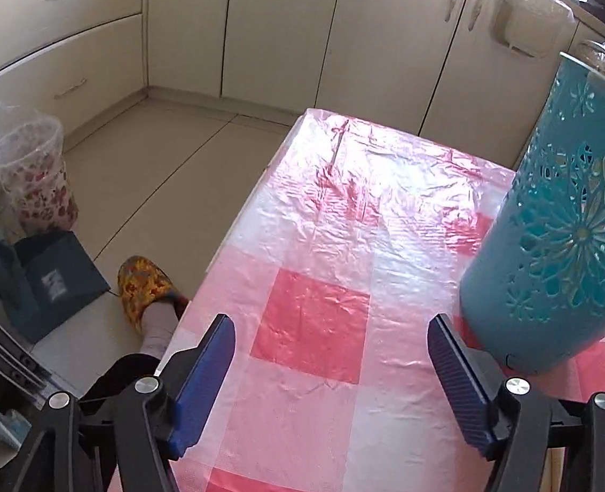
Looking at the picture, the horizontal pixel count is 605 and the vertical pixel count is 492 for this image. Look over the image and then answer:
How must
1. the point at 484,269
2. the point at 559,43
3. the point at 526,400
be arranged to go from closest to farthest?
the point at 526,400 < the point at 484,269 < the point at 559,43

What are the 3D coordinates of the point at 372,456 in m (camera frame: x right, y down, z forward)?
(0.029, 0.094, 0.123)

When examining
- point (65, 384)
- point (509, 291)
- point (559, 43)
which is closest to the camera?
point (509, 291)

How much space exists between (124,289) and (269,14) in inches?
35.40

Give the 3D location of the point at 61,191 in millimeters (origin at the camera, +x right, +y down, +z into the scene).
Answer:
(-589, -123, 631)

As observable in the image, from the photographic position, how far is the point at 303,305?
0.173m

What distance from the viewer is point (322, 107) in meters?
1.053

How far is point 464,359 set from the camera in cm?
8.5

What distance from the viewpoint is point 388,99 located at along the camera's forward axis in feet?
3.152

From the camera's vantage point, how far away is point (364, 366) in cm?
15.4

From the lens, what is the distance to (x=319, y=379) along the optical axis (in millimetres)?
146

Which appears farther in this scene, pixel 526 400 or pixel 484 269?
pixel 484 269

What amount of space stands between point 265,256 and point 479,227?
17.9cm

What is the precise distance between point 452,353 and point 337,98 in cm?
106.4

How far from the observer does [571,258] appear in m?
0.105

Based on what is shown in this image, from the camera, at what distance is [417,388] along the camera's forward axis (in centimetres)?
14.8

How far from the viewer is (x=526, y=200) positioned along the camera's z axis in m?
0.128

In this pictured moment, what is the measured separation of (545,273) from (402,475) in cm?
11.3

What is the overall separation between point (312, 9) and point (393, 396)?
104.0cm

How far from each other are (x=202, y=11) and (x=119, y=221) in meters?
0.763

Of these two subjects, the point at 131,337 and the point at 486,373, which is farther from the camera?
the point at 131,337

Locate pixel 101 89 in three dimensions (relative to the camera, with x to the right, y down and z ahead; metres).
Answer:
(-0.735, -0.544, 0.917)

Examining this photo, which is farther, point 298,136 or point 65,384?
point 65,384
